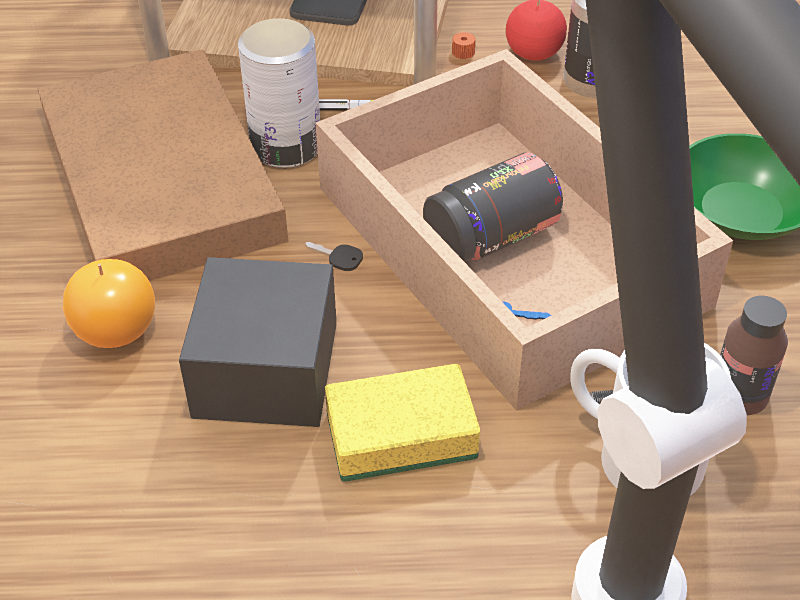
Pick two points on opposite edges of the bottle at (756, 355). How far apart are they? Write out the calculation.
Physical size ≈ 4.3 cm
Edge pixels: (723, 344), (781, 363)
Apparent size = √((781 − 723)² + (363 − 344)²) = 61 px
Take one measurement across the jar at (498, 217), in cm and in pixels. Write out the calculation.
Physical size ≈ 6.4 cm
Edge pixels: (478, 172), (510, 243)
Apparent size = √((510 − 478)² + (243 − 172)²) = 78 px
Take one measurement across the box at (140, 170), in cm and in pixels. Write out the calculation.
Physical size ≈ 16.1 cm
Edge pixels: (70, 190), (249, 140)
Apparent size = √((249 − 70)² + (190 − 140)²) = 186 px
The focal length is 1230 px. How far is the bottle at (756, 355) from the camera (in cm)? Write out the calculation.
Depth = focal length × physical size / apparent size = 1230 × 4.3 / 61 = 86.7 cm
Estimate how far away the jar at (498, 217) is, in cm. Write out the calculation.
Depth = focal length × physical size / apparent size = 1230 × 6.4 / 78 = 100.9 cm
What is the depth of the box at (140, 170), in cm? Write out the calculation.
Depth = focal length × physical size / apparent size = 1230 × 16.1 / 186 = 106.5 cm
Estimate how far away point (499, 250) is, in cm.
104.4
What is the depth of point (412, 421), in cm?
87.9
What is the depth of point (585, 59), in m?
1.17
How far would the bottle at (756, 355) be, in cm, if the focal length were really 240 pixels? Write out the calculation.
Depth = focal length × physical size / apparent size = 240 × 4.3 / 61 = 16.9 cm
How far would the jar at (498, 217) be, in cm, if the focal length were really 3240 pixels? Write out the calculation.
Depth = focal length × physical size / apparent size = 3240 × 6.4 / 78 = 265.8 cm
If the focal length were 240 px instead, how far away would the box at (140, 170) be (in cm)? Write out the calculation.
Depth = focal length × physical size / apparent size = 240 × 16.1 / 186 = 20.8 cm
